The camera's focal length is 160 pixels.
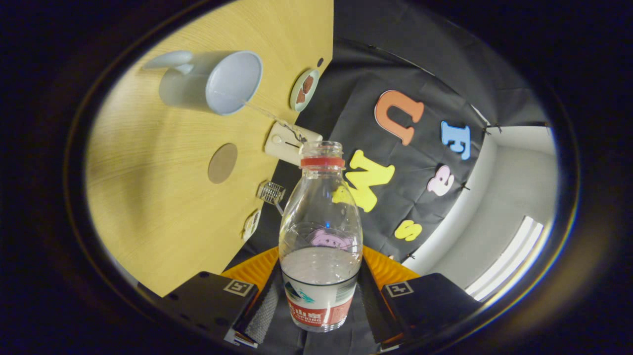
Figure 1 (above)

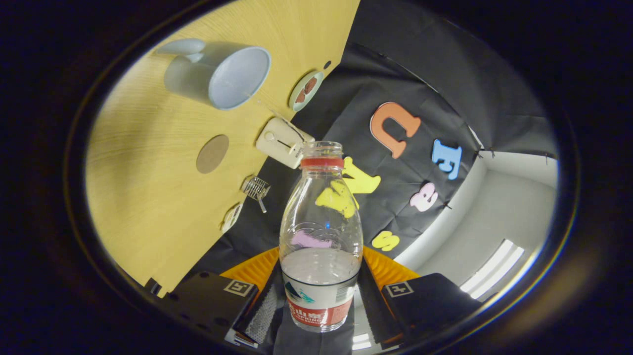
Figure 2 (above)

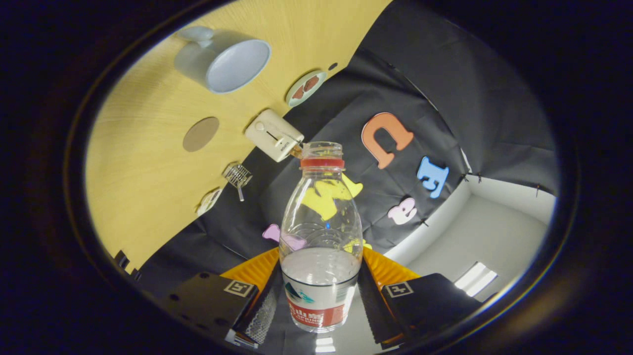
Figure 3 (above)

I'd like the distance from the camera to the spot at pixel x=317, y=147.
10.7 cm.

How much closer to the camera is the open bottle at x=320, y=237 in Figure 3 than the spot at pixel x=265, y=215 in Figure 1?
87.9 cm.

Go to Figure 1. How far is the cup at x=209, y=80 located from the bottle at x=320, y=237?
15.6 cm.

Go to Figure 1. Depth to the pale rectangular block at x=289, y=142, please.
45.9 cm.

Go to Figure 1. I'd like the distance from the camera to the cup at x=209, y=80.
7.6 cm.

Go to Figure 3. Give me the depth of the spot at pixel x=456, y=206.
140.8 cm.

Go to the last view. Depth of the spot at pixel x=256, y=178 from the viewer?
84.1 cm.

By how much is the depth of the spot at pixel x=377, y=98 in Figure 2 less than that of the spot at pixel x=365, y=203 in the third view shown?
28.2 cm.

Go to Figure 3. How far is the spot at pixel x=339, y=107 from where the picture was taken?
74.6 cm.

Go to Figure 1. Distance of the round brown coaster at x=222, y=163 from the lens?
30.7 cm.

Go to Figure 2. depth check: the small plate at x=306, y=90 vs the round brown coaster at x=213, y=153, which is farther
The small plate.

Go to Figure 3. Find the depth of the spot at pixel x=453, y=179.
103.6 cm.

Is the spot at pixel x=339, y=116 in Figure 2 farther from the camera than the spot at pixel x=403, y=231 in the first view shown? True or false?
False.

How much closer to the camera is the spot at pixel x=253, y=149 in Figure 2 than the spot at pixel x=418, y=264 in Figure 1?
92.3 cm.

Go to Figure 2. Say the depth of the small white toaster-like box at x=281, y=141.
45.2 cm.

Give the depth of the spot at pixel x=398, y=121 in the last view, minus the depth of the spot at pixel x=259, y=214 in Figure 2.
-13.5 cm.

